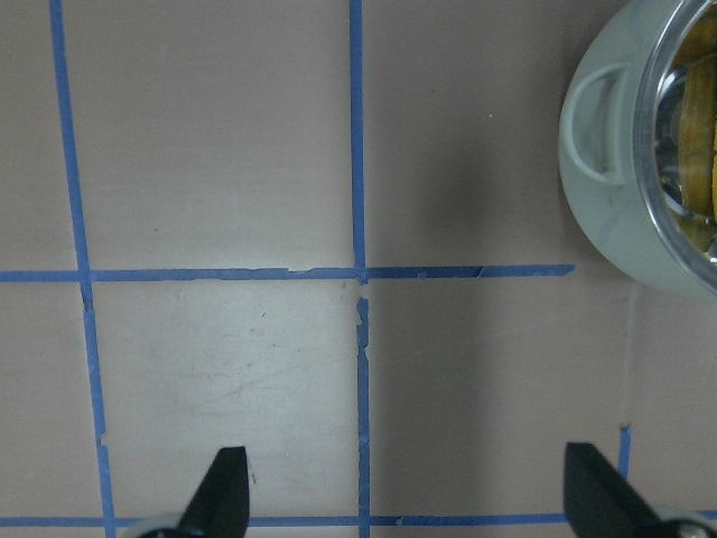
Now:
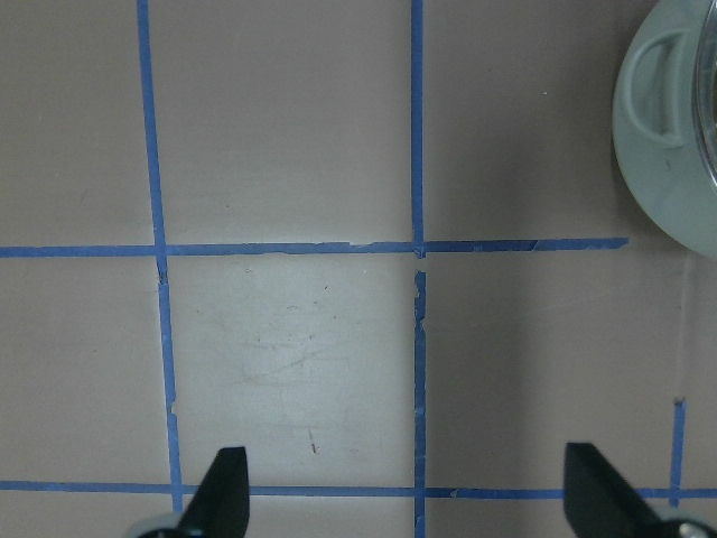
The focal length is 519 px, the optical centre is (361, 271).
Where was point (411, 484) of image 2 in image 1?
[355, 513]
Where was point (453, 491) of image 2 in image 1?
[398, 519]
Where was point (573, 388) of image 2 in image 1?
[518, 415]
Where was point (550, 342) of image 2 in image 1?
[496, 369]
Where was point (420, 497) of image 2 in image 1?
[365, 525]
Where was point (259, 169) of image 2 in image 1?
[189, 190]
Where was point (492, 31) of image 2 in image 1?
[436, 47]
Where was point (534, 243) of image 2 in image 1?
[480, 270]
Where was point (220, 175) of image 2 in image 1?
[147, 196]
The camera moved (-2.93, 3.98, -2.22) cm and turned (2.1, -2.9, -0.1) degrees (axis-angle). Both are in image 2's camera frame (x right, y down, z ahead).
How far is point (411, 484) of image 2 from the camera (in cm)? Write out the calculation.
In image 1: (355, 513)
Lens distortion: small
With the camera's turn undone = (355, 513) rotated by (-2.1, 2.9, 0.1) degrees = (381, 537)
Parallax in y = 537 - 484 = 53 px
Pixels from centre = 537 - 271 = 266 px
Depth = (focal length · move down - pixels from centre · move ahead) / parallax = (519 · 3.98 - 266 · (-2.22)) / 53 = (2065.62 - (-590.52)) / 53 = 2656.14 / 53 = 50.1 cm
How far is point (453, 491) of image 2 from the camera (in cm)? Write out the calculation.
In image 1: (398, 519)
Lens distortion: small
With the camera's turn undone = (398, 519) rotated by (-2.1, 2.9, 0.1) degrees = (425, 544)
Parallax in y = 544 - 491 = 53 px
Pixels from centre = 544 - 271 = 273 px
Depth = (focal length · move down - pixels from centre · move ahead) / parallax = (519 · 3.98 - 273 · (-2.22)) / 53 = (2065.62 - (-606.06)) / 53 = 2671.68 / 53 = 50.4 cm
